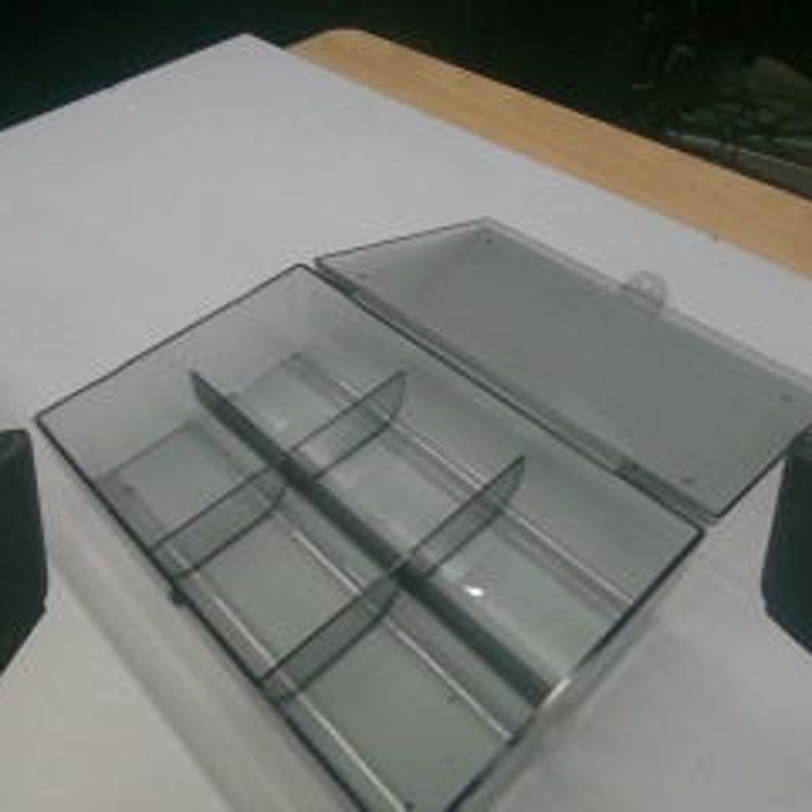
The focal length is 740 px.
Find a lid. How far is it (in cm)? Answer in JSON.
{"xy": [668, 400], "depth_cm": 29.9}
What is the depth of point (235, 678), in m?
0.233
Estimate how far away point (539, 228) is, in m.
0.385
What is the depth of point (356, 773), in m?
0.212
